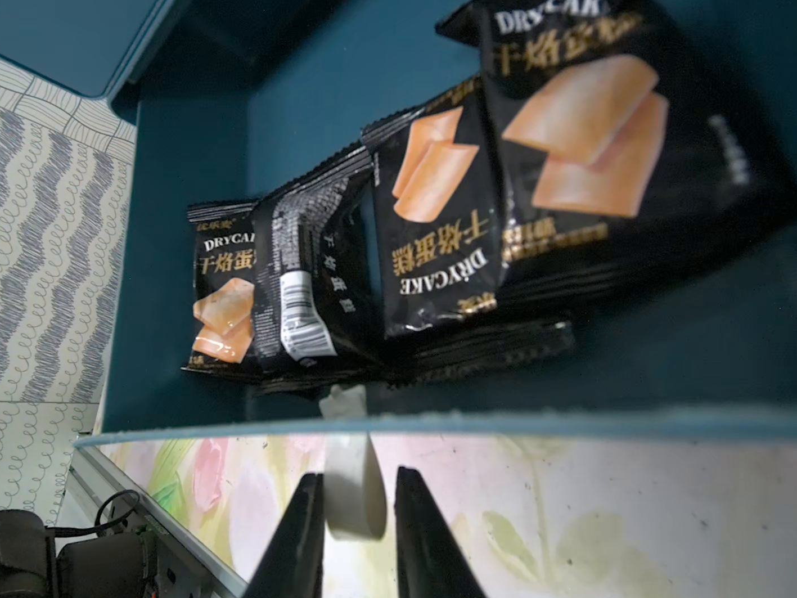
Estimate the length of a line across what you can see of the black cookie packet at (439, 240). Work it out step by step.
Real size ≈ 6.3 cm
Edges: (424, 104), (449, 328)
Apparent size = √((449 - 424)² + (328 - 104)²) = 225 px
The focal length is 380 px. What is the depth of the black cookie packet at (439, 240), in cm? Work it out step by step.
Distance = focal length × real size / apparent size = 380 × 6.3 / 225 = 10.6 cm
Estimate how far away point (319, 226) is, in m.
0.118
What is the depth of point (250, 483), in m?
0.274
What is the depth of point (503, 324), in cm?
9.3
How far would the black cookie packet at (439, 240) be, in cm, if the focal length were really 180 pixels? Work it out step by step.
Distance = focal length × real size / apparent size = 180 × 6.3 / 225 = 5.0 cm
